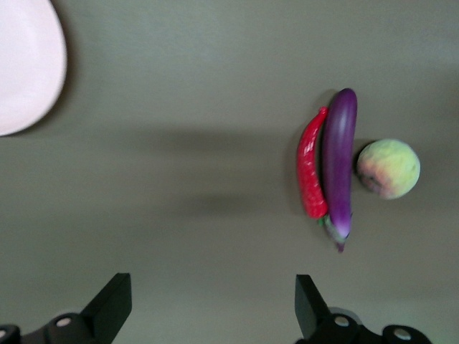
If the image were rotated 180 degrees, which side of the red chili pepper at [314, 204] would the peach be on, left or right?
left
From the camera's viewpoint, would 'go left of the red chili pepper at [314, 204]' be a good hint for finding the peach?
no
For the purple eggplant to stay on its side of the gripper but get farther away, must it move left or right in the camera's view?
right
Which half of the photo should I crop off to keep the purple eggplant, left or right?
left
